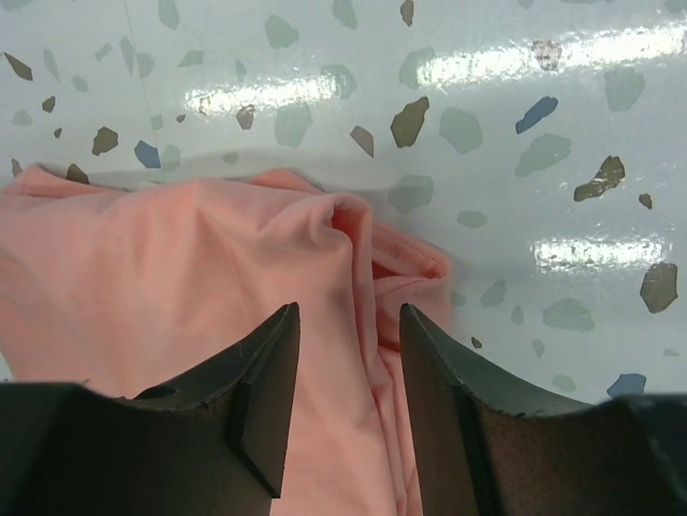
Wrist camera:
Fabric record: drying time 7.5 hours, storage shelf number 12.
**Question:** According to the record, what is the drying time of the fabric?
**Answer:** The drying time of the fabric is 7.5 hours.

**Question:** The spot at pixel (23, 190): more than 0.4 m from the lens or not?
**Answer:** no

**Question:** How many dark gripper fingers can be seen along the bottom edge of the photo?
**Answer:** Two

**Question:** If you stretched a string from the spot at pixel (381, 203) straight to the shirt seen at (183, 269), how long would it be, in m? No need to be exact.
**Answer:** 0.09

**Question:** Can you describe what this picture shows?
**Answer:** A crumpled pink piece of fabric lies on a shiny, pale speckled surface, with two dark gripper fingers reaching in from the bottom.

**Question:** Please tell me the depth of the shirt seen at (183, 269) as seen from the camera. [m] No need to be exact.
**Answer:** 0.17

